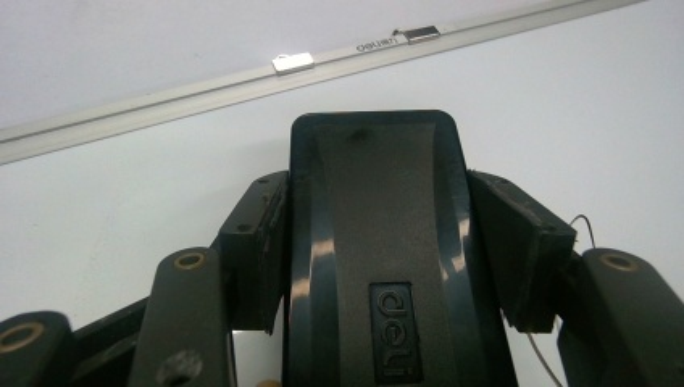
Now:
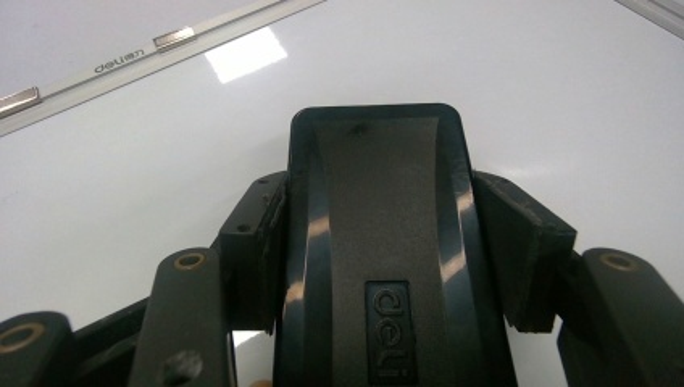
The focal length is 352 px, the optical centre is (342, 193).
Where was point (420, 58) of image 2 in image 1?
[627, 93]
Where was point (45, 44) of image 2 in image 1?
[279, 15]
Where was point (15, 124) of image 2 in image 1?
[293, 83]
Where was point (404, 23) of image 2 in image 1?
[606, 59]
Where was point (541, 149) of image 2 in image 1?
out of view
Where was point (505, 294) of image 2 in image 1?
on the gripper
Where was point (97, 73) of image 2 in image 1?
[357, 51]
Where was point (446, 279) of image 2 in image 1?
moved
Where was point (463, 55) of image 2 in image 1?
[665, 97]
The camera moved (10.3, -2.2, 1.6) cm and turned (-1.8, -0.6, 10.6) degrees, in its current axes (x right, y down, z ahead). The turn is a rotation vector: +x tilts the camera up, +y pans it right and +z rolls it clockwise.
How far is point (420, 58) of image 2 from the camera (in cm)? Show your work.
In image 1: (627, 93)
Lens distortion: small
Corrected for the turn = (627, 93) rotated by (1.8, 0.6, -10.6) degrees = (612, 28)
Parallax in x = 612 − 420 = 192 px
Pixels from centre = 612 − 342 = 270 px
Depth = (focal length × move right − pixels from centre × move ahead) ÷ parallax = (352 × 10.3 − 270 × 1.6) ÷ 192 = (3625.6 − 432) ÷ 192 = 3193.6 ÷ 192 = 16.6 cm
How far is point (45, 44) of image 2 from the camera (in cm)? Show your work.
In image 1: (279, 15)
Lens distortion: small
Corrected for the turn = (279, 15) rotated by (1.8, 0.6, -10.6) degrees = (249, 16)
Parallax in x = 249 − 45 = 204 px
Pixels from centre = 249 − 342 = -93 px
Depth = (focal length × move right − pixels from centre × move ahead) ÷ parallax = (352 × 10.3 − (-93) × 1.6) ÷ 204 = (3625.6 − (-148.8)) ÷ 204 = 3774.4 ÷ 204 = 18.5 cm
